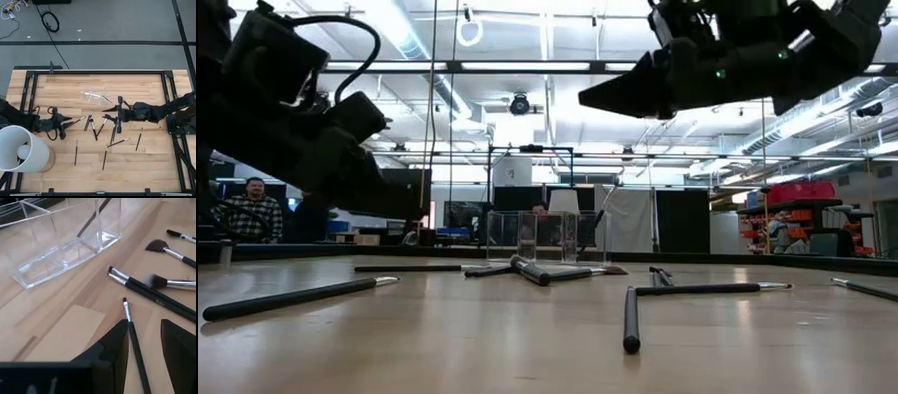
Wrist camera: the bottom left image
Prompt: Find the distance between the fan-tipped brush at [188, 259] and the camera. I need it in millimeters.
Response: 239 mm

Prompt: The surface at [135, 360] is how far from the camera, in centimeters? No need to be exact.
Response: 15 cm

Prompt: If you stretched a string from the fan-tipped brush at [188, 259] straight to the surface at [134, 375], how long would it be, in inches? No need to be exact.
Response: 7 in

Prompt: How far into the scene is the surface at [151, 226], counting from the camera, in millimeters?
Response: 344 mm

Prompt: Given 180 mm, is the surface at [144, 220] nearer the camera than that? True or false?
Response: false

